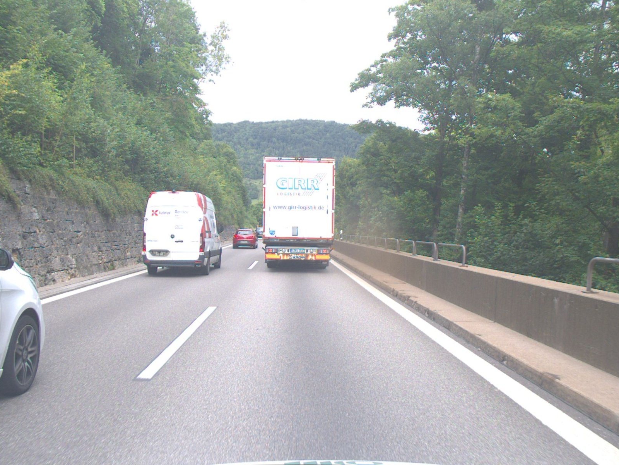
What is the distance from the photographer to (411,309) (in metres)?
12.2

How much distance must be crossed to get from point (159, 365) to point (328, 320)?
416 centimetres

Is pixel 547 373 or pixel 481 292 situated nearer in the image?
pixel 547 373

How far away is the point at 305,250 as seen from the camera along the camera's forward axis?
21.9 meters

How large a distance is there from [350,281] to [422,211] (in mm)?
27735

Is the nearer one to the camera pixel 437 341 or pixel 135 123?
pixel 437 341

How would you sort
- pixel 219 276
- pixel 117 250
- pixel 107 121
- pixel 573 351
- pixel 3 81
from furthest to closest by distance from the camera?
1. pixel 107 121
2. pixel 117 250
3. pixel 219 276
4. pixel 3 81
5. pixel 573 351

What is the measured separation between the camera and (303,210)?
21511mm

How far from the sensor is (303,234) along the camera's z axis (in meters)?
21.5

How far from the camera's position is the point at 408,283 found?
16681 millimetres

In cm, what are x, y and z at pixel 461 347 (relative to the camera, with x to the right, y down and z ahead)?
(200, 144, 825)

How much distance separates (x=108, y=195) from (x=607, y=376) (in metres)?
19.3

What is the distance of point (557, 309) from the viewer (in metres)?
7.79

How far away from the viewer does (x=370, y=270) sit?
21.8 metres

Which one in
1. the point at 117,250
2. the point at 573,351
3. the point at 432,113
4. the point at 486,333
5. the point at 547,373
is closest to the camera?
the point at 547,373

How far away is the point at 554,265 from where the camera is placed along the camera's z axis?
2469cm

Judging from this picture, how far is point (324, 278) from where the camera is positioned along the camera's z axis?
64.4 feet

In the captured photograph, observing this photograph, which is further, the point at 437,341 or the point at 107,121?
the point at 107,121

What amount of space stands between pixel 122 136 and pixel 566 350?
23.6 meters

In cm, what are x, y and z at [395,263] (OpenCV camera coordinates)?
(267, 92, 1941)

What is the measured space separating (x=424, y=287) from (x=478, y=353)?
298 inches

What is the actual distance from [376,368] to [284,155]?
15.1 m

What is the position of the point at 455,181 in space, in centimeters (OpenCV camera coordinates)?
(944, -314, 4041)
